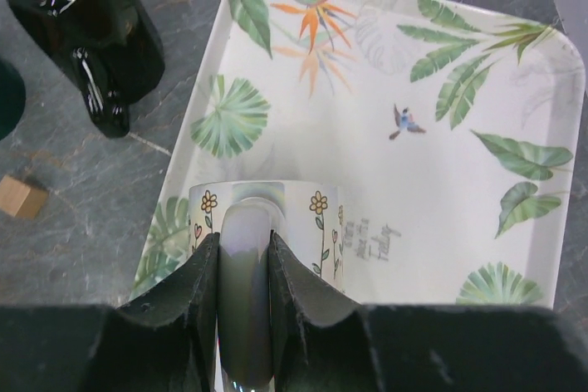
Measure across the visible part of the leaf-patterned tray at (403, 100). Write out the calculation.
Physical span ≈ 31.8 cm
Edge pixels: (176, 145), (574, 155)
Apparent span = √((574 - 176)² + (155 - 145)²) = 398 px
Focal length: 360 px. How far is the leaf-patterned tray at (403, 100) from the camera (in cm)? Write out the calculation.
Depth = focal length · physical span / apparent span = 360 · 31.8 / 398 = 28.8 cm
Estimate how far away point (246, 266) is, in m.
0.124
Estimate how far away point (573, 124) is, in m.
0.289
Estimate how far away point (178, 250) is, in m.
0.288
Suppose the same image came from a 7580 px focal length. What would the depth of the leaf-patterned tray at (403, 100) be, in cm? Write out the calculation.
Depth = focal length · physical span / apparent span = 7580 · 31.8 / 398 = 605.6 cm
